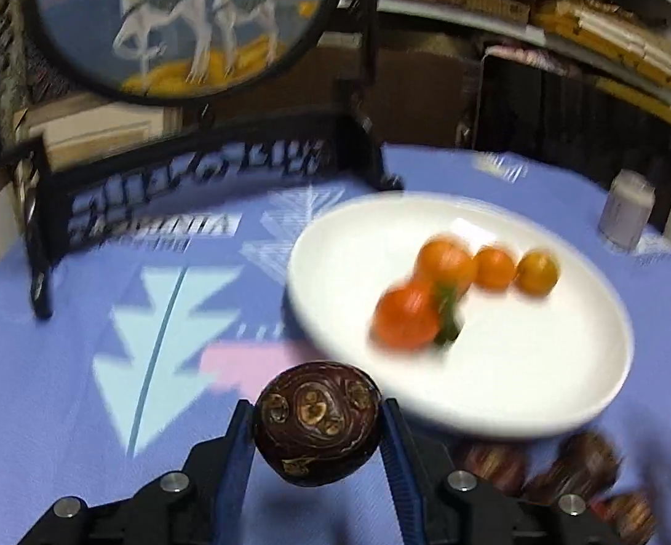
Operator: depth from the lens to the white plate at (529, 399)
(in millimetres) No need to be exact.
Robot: 199 millimetres.
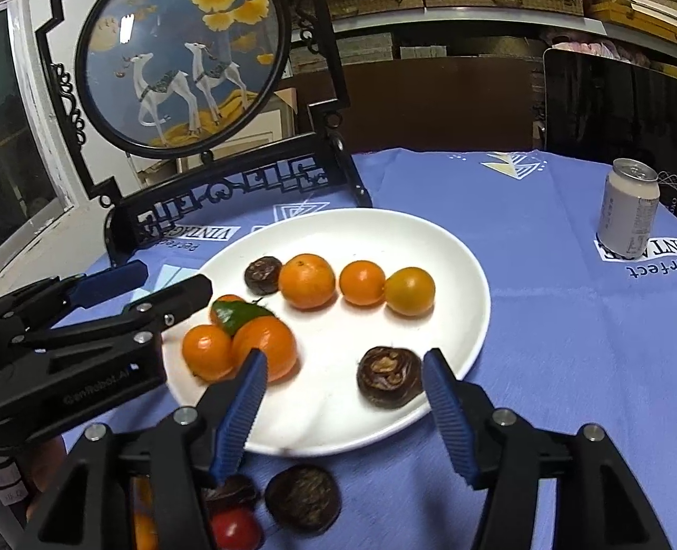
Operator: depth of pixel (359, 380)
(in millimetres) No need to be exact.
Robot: 187 millimetres.
